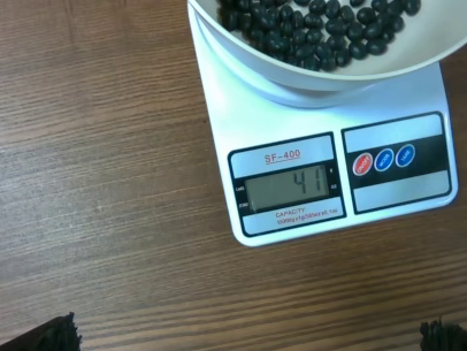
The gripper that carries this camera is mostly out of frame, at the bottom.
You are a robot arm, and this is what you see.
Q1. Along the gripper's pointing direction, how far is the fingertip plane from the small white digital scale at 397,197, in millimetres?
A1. Close to 151 millimetres.

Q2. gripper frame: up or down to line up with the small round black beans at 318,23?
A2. To aim directly at the small round black beans at 318,23, the end effector must shift, in its own frame, up.

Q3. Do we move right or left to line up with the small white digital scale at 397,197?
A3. I'd say right.

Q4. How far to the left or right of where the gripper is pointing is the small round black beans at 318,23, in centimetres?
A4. 3.2 centimetres to the right, approximately.

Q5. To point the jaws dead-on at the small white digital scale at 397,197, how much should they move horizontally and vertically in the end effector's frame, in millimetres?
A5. Go 89 millimetres to the right and 28 millimetres down.

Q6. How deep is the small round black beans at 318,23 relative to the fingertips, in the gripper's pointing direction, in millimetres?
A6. 158 millimetres along the approach axis.

